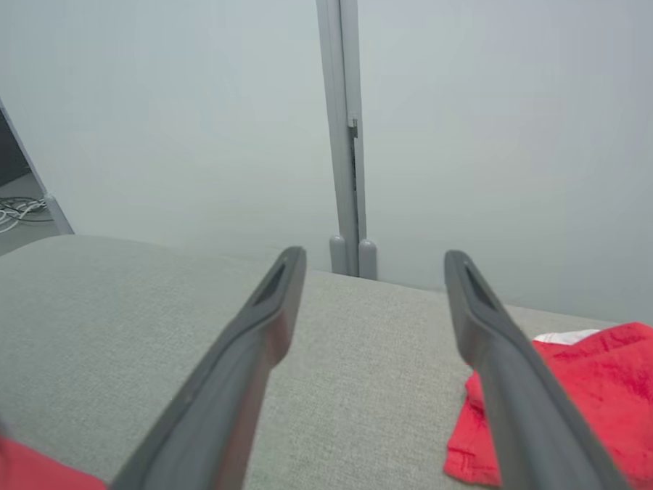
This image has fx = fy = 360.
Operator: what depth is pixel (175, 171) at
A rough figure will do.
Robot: 0.92 m
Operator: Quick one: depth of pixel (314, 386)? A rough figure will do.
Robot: 0.33 m
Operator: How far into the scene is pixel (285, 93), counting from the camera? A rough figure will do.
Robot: 0.68 m
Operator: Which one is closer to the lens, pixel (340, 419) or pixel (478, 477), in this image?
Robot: pixel (478, 477)
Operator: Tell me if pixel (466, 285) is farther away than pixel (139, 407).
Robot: no
